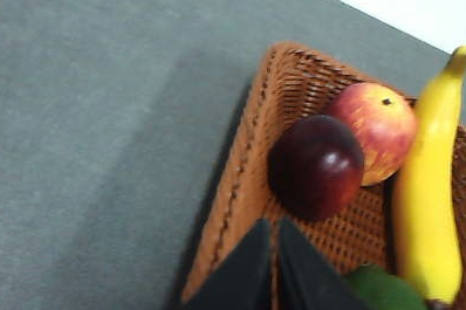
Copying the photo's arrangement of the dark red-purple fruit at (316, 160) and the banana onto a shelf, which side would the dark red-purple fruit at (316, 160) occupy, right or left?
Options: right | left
left
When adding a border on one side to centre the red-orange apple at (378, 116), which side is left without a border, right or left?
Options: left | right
left
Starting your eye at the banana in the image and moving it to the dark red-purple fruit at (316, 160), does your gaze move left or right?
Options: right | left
left
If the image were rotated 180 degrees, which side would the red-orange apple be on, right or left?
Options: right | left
left
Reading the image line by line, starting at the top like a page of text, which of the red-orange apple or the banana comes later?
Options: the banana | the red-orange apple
the banana
